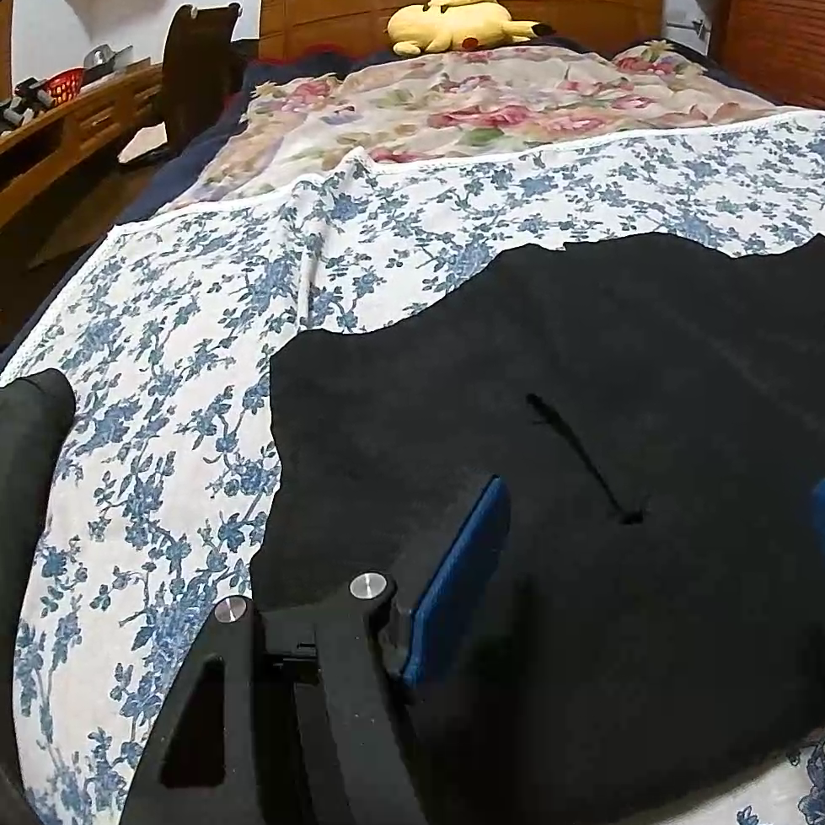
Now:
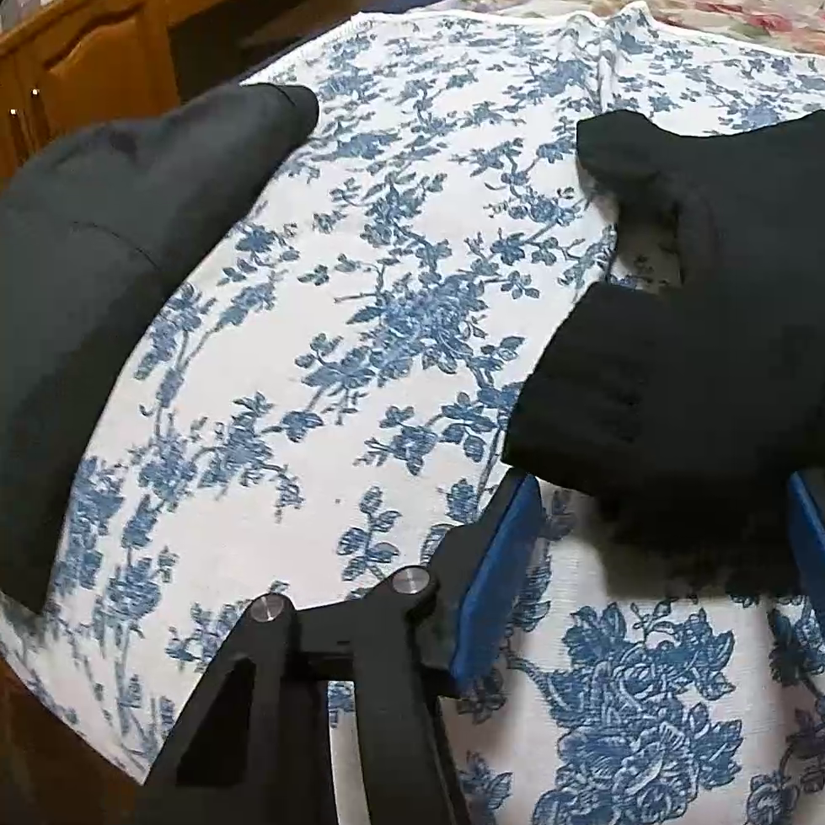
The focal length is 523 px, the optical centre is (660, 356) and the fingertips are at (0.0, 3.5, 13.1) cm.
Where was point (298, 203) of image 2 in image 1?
[74, 512]
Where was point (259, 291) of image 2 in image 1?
[69, 623]
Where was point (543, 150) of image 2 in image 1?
[248, 398]
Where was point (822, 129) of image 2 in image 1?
[502, 279]
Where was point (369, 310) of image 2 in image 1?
[144, 631]
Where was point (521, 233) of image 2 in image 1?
[236, 512]
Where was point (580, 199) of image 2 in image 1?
[279, 456]
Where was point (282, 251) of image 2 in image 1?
[75, 570]
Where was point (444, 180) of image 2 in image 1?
[174, 460]
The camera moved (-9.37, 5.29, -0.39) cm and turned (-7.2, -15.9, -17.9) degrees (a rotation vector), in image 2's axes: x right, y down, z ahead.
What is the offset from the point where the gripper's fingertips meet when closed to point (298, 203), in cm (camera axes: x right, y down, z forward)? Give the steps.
In image 1: (74, 512)
Lens distortion: too large to triangulate
Depth ~ 23.6 cm
Right of the camera ~ -20.7 cm
Down from the camera ~ -8.7 cm
From the fingertips = (right, down, depth) - fingertips = (-20.7, -8.7, 23.6) - (0.0, 3.5, 13.1) = (-20.7, -12.2, 10.5) cm
Between the fingers? no
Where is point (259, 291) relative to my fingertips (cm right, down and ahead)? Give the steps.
In image 1: (69, 623)
Lens distortion: too large to triangulate
Depth ~ 18.4 cm
Right of the camera ~ -18.2 cm
Down from the camera ~ -2.9 cm
From the fingertips = (right, down, depth) - fingertips = (-18.2, -2.9, 18.4) - (0.0, 3.5, 13.1) = (-18.2, -6.4, 5.3) cm
Between the fingers? no
